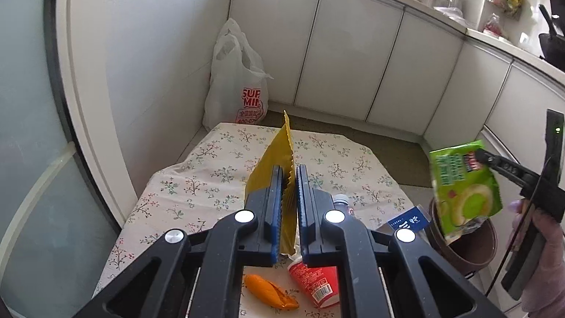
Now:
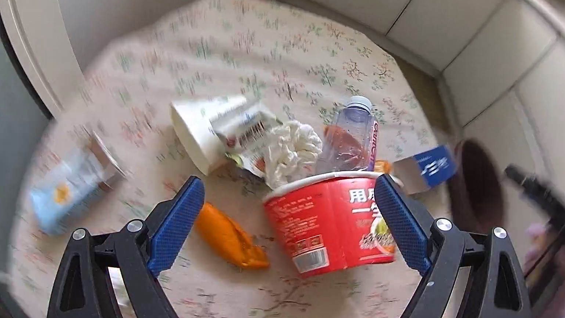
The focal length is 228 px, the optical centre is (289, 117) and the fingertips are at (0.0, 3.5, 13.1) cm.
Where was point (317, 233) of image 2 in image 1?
[323, 277]
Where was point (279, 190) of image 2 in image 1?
[296, 260]
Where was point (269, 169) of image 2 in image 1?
[289, 249]
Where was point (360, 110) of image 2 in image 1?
[342, 204]
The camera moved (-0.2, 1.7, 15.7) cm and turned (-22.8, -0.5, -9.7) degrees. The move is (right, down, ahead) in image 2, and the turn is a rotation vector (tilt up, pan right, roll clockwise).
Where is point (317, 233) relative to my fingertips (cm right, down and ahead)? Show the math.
Same point in image 1: (323, 277)
Lens distortion: too large to triangulate
Depth ≈ 16.8 cm
Right of the camera ≈ 2.3 cm
Down from the camera ≈ 9.4 cm
Offset = (right, down, depth) - fingertips = (2.3, 9.4, 16.8) - (0.0, 3.5, 13.1) = (2.3, 5.9, 3.7) cm
Between the fingers? no
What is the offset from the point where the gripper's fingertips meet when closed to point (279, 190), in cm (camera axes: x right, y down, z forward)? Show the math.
Same point in image 1: (296, 260)
Lens distortion: too large to triangulate
Depth ≈ 20.5 cm
Right of the camera ≈ -1.0 cm
Down from the camera ≈ 6.8 cm
Offset = (right, down, depth) - fingertips = (-1.0, 6.8, 20.5) - (0.0, 3.5, 13.1) = (-1.0, 3.3, 7.4) cm
Between the fingers? no
